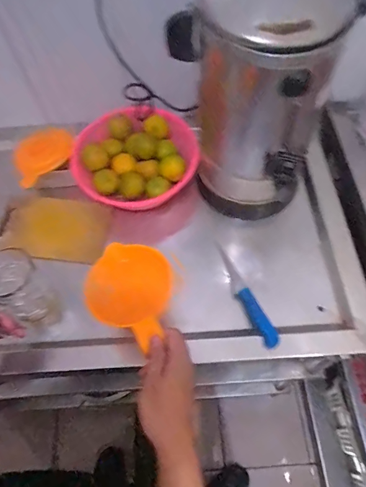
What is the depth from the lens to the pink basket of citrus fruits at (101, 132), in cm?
81.1
